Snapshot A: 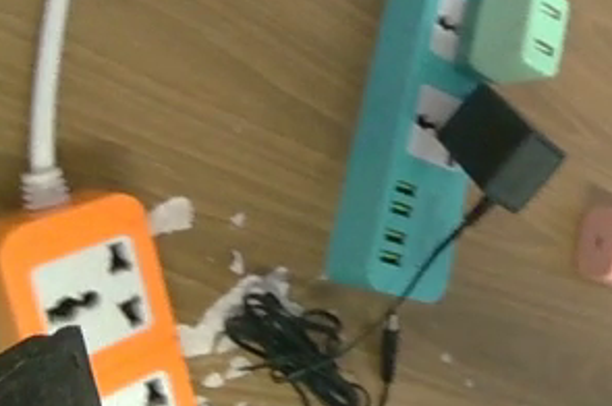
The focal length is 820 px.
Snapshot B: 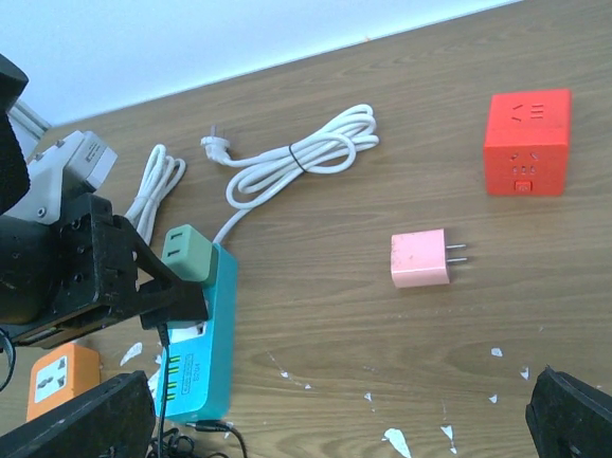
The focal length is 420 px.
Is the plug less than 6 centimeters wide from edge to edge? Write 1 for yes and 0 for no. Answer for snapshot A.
1
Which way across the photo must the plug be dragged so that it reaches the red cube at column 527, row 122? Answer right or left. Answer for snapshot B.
right
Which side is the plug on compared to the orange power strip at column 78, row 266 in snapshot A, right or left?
right
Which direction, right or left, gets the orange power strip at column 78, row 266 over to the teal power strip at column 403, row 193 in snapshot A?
right
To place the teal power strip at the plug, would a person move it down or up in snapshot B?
up
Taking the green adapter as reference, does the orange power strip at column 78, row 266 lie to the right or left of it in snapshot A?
left
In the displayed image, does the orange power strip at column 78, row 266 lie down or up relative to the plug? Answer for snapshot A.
down
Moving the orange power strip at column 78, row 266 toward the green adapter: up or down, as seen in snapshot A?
up
